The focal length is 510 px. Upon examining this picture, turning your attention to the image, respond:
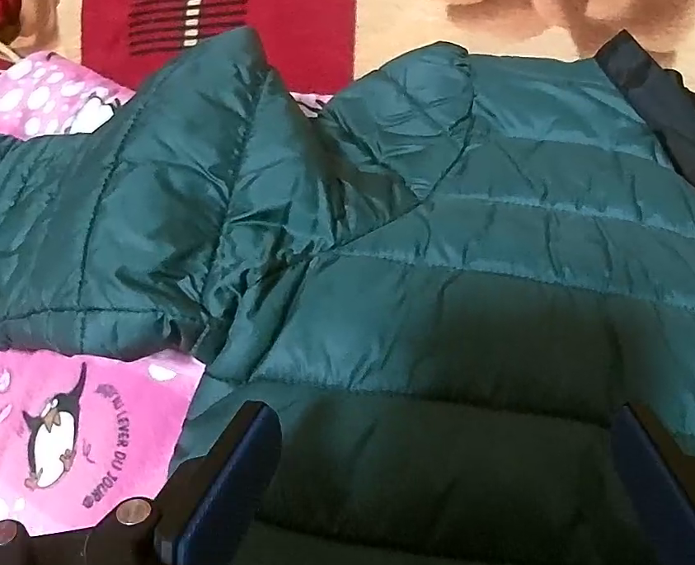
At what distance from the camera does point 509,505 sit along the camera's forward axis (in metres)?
0.12

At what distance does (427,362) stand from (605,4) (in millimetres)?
251

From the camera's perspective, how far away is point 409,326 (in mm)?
164

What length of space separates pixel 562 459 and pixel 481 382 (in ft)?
0.11

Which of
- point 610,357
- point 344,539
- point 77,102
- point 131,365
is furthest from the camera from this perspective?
point 77,102

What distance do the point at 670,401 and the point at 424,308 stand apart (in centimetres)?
8.8

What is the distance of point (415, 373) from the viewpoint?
0.15m

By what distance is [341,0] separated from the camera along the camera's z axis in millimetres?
304

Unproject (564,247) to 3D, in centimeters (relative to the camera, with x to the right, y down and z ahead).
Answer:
(8.2, -1.3, 18.0)

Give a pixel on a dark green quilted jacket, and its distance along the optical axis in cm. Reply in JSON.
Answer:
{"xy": [530, 255], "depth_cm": 17.8}

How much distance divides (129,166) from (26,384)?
122mm

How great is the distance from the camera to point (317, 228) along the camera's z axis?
18.5cm

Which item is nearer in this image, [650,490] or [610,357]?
[650,490]

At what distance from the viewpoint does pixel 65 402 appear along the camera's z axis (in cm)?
19.8

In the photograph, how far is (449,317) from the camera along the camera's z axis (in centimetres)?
16.5

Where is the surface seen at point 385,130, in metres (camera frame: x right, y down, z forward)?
(0.018, -0.078, 0.252)

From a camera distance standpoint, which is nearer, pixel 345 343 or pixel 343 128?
pixel 345 343

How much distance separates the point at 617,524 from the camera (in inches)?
4.53
